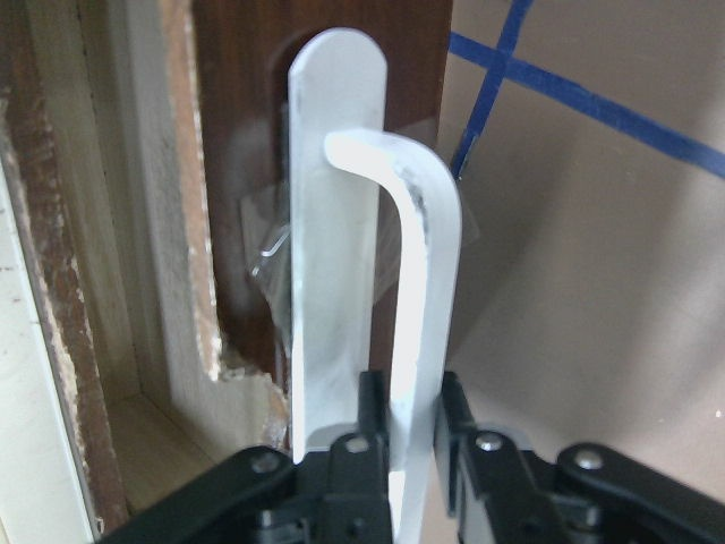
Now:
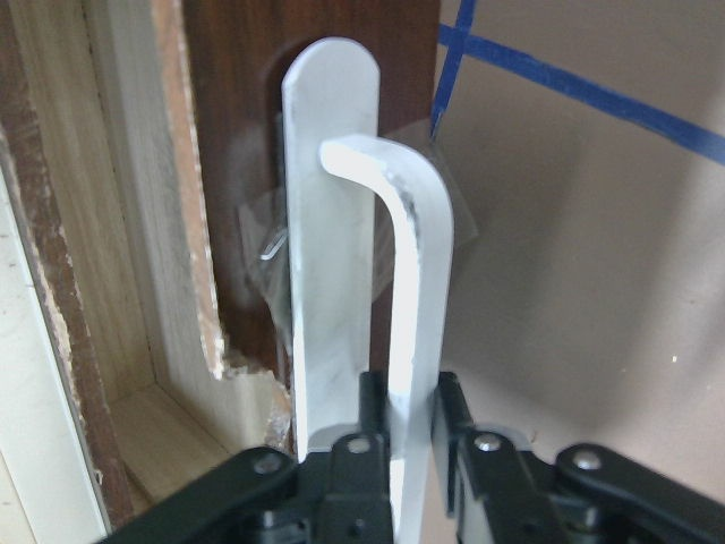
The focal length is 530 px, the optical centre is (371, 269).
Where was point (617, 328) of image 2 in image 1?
[657, 375]
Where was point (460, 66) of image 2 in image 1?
[499, 90]
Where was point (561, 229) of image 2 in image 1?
[601, 268]
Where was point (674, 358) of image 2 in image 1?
[718, 412]
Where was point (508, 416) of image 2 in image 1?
hidden
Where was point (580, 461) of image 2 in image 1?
on the gripper
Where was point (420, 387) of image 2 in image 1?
moved
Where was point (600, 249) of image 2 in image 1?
[644, 293]
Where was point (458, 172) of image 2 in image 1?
[490, 201]
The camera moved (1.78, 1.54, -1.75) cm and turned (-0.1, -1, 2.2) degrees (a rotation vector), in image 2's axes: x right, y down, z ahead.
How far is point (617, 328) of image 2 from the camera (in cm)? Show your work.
In image 1: (657, 375)
Lens distortion: small
Corrected for the turn = (657, 375) rotated by (0.1, 1, -2.2) degrees = (673, 364)
Disparity in x = 673 - 617 = 56 px
Pixels from centre = 673 - 371 = 302 px
Depth = (focal length * move right - pixels from centre * move ahead) / disparity = (530 * 1.78 - 302 * (-1.75)) / 56 = (943.4 - (-528.5)) / 56 = 1471.9 / 56 = 26.3 cm
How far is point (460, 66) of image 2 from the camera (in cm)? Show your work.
In image 1: (499, 90)
Lens distortion: small
Corrected for the turn = (499, 90) rotated by (0.1, 1, -2.2) degrees = (502, 83)
Disparity in x = 502 - 460 = 42 px
Pixels from centre = 502 - 371 = 131 px
Depth = (focal length * move right - pixels from centre * move ahead) / disparity = (530 * 1.78 - 131 * (-1.75)) / 42 = (943.4 - (-229.25)) / 42 = 1172.65 / 42 = 27.9 cm
